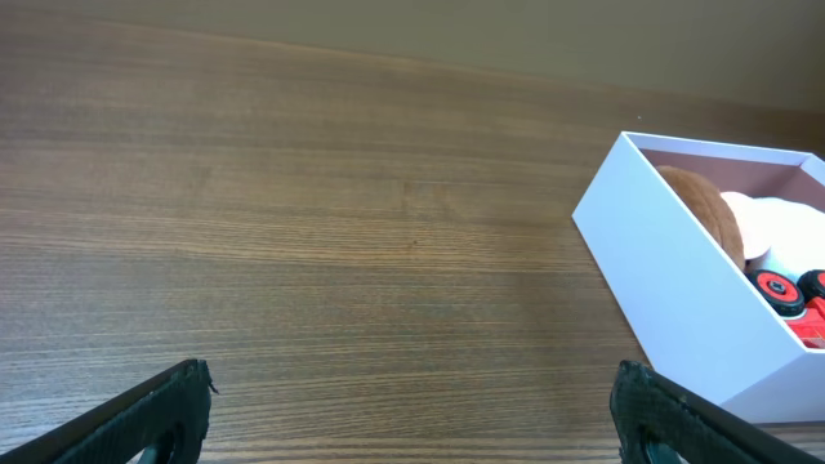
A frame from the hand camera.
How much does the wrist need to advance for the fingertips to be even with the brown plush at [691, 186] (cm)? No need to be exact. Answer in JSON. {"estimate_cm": 21}
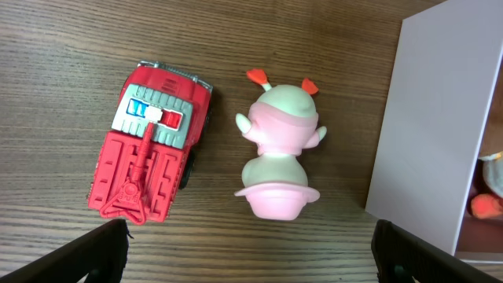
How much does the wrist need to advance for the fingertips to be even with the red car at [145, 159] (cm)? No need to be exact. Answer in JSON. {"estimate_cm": 5}
